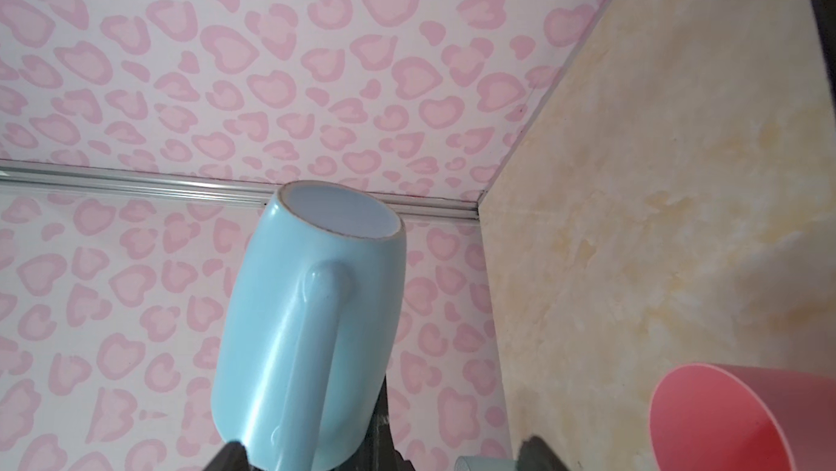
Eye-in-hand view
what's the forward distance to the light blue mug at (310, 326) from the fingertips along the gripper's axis 5.1 centimeters
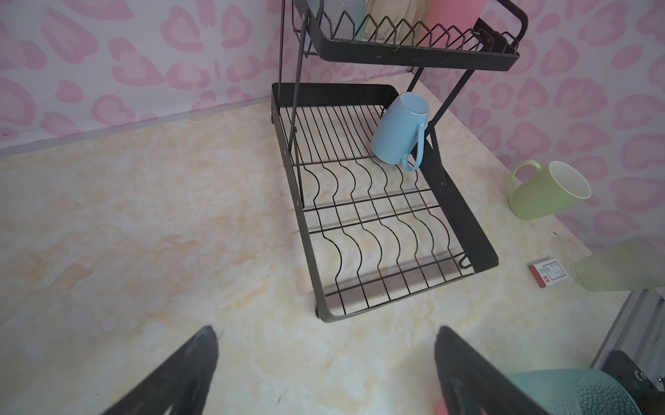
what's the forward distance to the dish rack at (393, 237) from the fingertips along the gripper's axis 26.9 centimeters
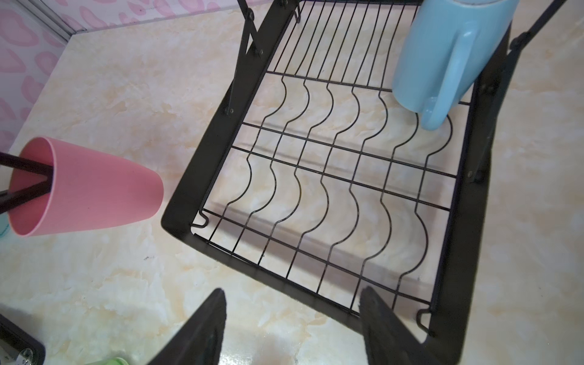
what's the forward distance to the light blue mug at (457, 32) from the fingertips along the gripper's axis 14.0 centimeters
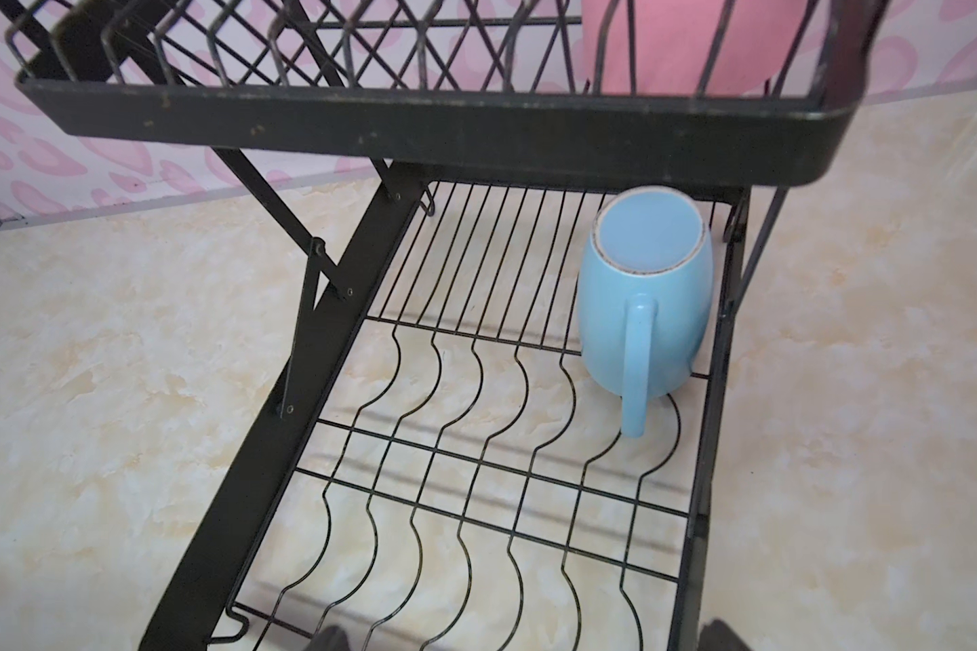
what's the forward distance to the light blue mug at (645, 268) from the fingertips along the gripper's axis 16.6 centimeters
